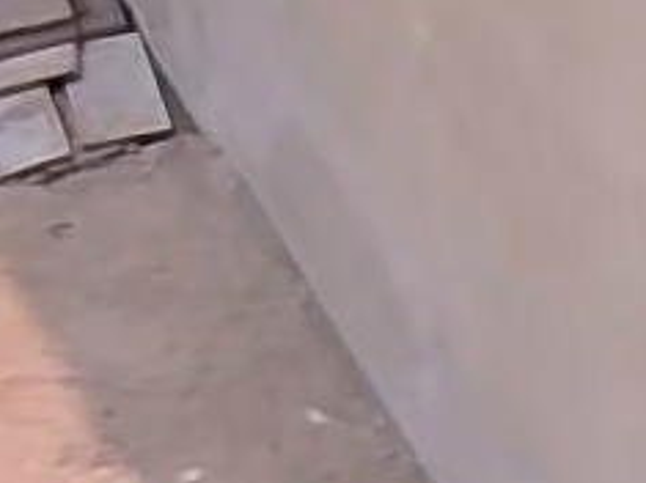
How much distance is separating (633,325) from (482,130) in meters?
0.22

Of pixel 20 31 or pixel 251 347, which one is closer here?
pixel 251 347

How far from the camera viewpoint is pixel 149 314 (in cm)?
133.3

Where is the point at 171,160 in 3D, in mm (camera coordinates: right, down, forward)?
(-145, -77, 1523)

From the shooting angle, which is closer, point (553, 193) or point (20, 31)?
point (553, 193)

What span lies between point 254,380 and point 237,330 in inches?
2.56

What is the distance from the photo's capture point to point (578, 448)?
0.93m

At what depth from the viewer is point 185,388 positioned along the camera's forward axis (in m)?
1.23

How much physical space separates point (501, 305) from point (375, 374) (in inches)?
8.21

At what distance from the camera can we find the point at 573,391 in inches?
36.74

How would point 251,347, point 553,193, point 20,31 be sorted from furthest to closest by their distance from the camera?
point 20,31 → point 251,347 → point 553,193

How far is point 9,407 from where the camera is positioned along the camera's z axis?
1242 millimetres

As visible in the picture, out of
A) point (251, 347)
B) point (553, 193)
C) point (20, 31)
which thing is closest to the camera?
point (553, 193)

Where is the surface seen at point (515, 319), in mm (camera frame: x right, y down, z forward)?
(119, 48, 998)

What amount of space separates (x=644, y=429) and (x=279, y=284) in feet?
1.78

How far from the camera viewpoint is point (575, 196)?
3.027 feet

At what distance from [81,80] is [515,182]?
0.74 meters

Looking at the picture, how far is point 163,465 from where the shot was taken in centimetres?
117.3

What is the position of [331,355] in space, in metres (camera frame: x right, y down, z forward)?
(0.006, 0.090, 1.266)

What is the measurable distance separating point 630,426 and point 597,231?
4.42 inches

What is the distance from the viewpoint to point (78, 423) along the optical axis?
1221 mm

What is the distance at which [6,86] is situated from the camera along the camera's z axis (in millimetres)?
1640
